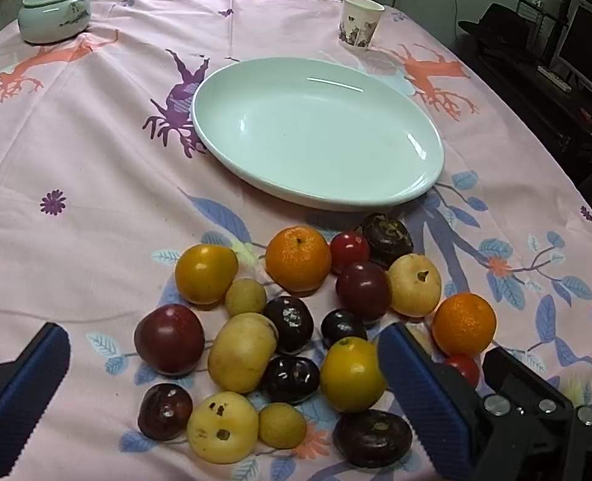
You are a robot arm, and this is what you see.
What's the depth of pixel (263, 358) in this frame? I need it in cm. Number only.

19.0

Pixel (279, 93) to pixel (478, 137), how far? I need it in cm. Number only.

26.2

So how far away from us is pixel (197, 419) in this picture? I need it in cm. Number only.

16.9

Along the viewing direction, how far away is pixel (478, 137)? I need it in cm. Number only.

44.0

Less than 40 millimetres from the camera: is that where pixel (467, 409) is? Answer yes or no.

No

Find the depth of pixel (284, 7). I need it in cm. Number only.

66.1

